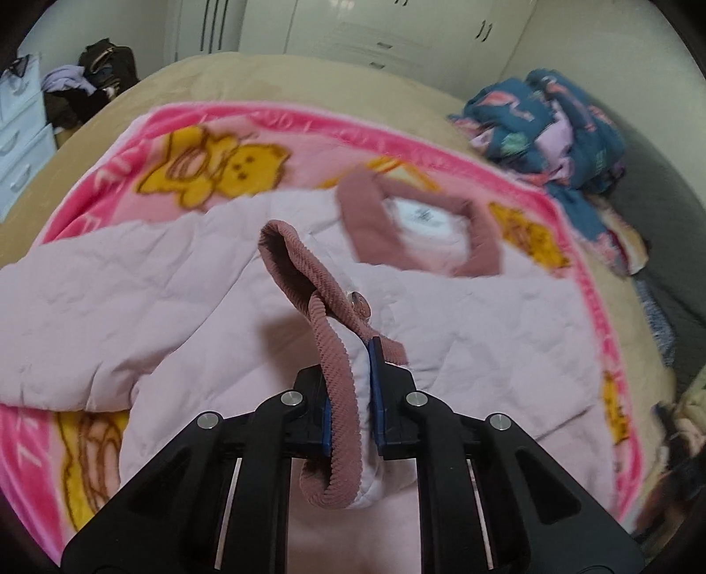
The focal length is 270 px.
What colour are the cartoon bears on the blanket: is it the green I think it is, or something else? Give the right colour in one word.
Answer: Yellow
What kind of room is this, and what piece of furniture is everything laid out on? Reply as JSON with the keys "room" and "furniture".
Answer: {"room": "bedroom", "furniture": "bed"}
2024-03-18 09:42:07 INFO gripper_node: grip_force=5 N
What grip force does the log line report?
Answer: 5 N
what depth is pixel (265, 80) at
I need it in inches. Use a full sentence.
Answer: In camera coordinates, pixel (265, 80) has a depth of 26.2 inches.
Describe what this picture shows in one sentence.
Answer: A black two-fingered gripper pinches the corduroy-trimmed edge of a pale garment spread out on a bed, with cupboards in the background.
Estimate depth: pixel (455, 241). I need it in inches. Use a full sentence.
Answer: The camera is separated from pixel (455, 241) by 13.5 inches.
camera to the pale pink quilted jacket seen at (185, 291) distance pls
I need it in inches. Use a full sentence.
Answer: Relative to the camera, the pale pink quilted jacket seen at (185, 291) sits at a depth of 7.6 inches.
